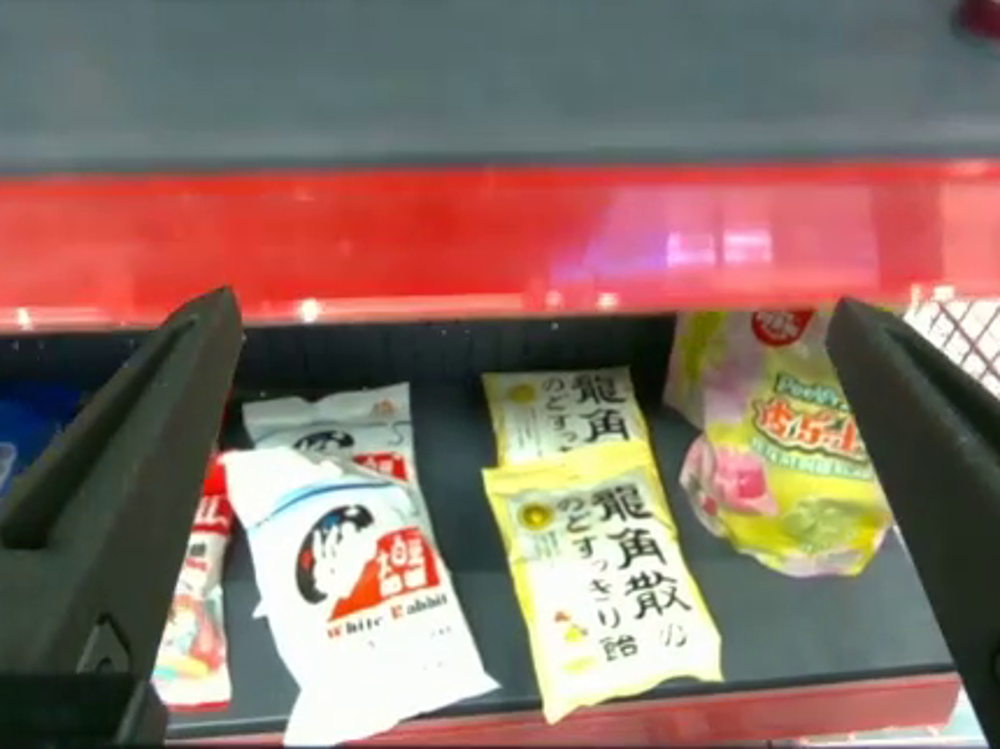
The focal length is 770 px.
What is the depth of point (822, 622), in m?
0.541
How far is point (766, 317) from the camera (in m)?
0.511
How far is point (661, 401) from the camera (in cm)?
65.7
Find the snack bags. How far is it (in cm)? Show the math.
Position in the image: (601, 550)
Endpoints: (573, 452), (637, 693)
Size in the image = sqrt((637 - 573)**2 + (693 - 452)**2) = 249 px
Physical size ~ 18.0 cm
Depth = focal length * physical size / size in the image = 770 * 18.0 / 249 = 55.7 cm
